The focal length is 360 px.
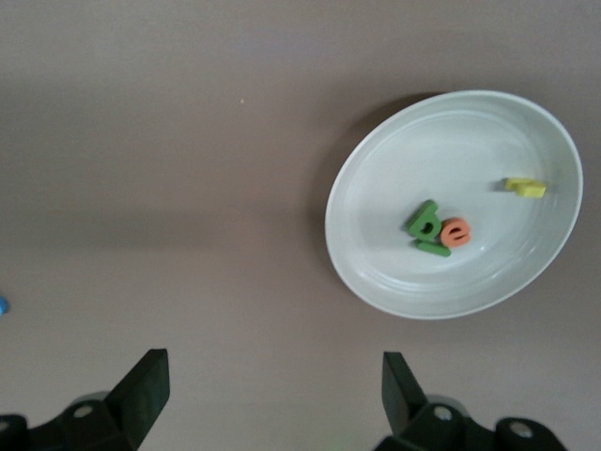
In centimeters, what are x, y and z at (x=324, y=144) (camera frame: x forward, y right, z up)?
(28.2, 1.7, 6.4)

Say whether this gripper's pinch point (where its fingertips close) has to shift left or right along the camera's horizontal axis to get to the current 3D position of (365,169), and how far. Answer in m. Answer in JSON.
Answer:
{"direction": "right", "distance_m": 0.059}

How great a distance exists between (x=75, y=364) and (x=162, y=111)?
306mm

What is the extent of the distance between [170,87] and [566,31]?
27.9 cm

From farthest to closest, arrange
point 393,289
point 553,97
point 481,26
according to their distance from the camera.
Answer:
1. point 393,289
2. point 553,97
3. point 481,26

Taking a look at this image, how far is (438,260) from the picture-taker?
32.8cm

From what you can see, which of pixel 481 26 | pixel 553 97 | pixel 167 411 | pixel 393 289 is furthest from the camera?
pixel 167 411

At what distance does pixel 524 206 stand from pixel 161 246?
0.313 metres

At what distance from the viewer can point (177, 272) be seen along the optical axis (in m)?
0.340

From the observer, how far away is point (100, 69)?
259 millimetres

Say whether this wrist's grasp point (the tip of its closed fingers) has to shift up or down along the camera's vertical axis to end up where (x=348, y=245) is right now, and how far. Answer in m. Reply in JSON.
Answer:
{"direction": "up", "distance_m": 0.044}

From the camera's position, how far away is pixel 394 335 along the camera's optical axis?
1.224ft

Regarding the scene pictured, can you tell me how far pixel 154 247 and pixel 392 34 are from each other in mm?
260

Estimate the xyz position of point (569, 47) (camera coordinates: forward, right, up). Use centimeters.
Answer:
(25.0, 18.5, 12.4)

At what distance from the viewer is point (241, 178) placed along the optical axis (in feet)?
0.973

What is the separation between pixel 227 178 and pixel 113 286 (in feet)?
0.537

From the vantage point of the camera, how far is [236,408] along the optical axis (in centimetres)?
42.9

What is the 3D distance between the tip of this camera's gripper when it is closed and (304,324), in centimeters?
20.8

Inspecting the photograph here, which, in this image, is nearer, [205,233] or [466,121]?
[466,121]

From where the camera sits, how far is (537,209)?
295 mm

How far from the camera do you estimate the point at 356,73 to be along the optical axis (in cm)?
25.8

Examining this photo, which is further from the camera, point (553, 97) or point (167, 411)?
point (167, 411)

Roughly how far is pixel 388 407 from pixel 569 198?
0.243m

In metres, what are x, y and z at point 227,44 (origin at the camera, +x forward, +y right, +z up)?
(0.251, -0.052, 0.127)

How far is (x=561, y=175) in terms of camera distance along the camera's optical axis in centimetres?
27.5

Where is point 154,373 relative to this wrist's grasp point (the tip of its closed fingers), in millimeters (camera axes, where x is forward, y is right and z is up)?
(-29, -45, 5)

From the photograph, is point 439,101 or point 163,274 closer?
point 439,101
